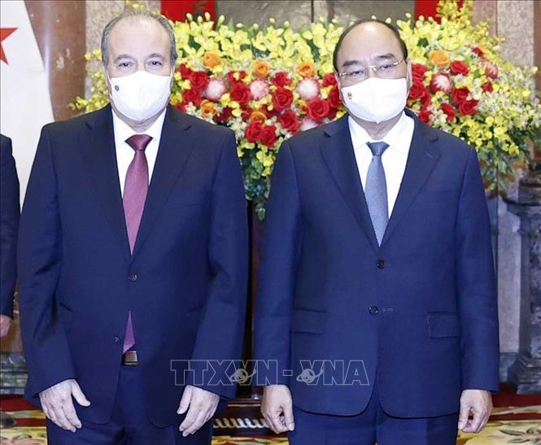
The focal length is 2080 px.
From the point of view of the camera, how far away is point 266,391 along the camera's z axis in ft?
19.5

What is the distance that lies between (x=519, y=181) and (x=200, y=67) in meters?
3.43

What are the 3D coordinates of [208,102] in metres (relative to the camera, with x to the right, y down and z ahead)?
(-0.27, -0.53, 9.15)

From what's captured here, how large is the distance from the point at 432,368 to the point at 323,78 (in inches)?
142

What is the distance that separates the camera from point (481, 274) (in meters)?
5.92

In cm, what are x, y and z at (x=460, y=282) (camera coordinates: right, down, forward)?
(54, 17, 596)

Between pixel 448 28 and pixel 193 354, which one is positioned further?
pixel 448 28

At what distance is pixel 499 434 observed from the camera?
389 inches

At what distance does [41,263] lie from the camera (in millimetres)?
5773

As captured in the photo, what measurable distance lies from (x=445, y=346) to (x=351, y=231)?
0.42 metres

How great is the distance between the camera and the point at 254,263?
32.8ft

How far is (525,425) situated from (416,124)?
4269 mm

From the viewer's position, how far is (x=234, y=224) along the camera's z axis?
592cm

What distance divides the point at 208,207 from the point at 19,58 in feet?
19.3

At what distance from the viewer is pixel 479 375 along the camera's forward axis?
5.81 metres

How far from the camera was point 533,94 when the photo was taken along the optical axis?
12117 mm

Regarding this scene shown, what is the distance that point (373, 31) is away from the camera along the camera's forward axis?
20.3ft

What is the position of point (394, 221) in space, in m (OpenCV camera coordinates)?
(0.35, 0.00, 5.86)

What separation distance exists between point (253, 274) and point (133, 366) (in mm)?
4247

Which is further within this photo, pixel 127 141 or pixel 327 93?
pixel 327 93

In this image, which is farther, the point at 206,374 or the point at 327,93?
the point at 327,93
